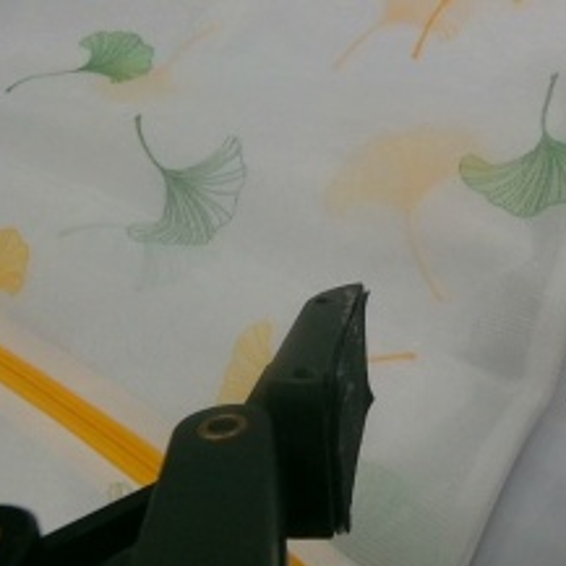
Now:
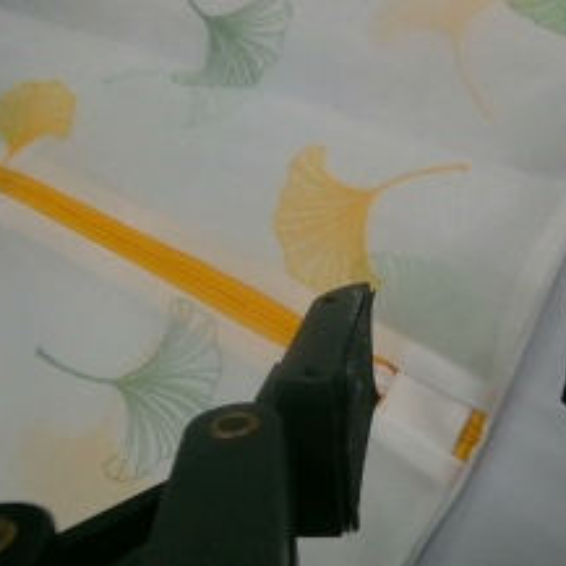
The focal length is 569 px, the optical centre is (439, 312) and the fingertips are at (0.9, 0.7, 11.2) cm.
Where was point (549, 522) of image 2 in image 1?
out of view
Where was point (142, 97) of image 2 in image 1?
[96, 252]
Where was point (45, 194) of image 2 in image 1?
out of view
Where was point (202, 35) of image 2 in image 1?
[159, 188]
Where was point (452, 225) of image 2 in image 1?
[397, 423]
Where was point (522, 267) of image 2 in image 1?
[467, 478]
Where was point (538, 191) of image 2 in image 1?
[486, 393]
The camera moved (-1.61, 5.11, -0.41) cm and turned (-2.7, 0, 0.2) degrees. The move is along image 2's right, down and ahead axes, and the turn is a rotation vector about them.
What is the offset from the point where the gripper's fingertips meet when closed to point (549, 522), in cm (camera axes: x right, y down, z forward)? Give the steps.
In image 1: out of view, so can't triangulate
Estimated depth ≈ 13.8 cm
Right of the camera = (x − centre x) × depth / focal length = (549 − 439) × 13.8 / 569 = 2.7 cm
Down from the camera = (y − centre y) × depth / focal length = (522 − 312) × 13.8 / 569 = 5.1 cm
Offset = (right, down, depth) − fingertips = (2.7, 5.1, 13.8) − (0.9, 0.7, 11.2) = (1.8, 4.4, 2.6) cm
Would closing now pinch that exact spot? no
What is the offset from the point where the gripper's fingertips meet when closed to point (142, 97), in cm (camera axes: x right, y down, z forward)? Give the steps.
In image 1: (96, 252)
Lens distortion: small
With the camera's turn undone = (96, 252) rotated by (2.7, 0, -0.2) degrees = (94, 226)
Shift in y = 226 − 97 = 129 px
Pixels from centre = 226 − 312 = -86 px
Depth = (focal length × move down − pixels from centre × move ahead) / shift = (569 × 5.11 − (-86) × (-0.41)) / 129 = (2907.59 − 35.26) / 129 = 2872.33 / 129 = 22.3 cm
Right of the camera ≈ -11.8 cm
Down from the camera ≈ -8.5 cm
Offset = (right, down, depth) − fingertips = (-11.8, -8.5, 22.3) − (0.9, 0.7, 11.2) = (-12.7, -9.2, 11.1) cm
Would closing now pinch that exact spot? no
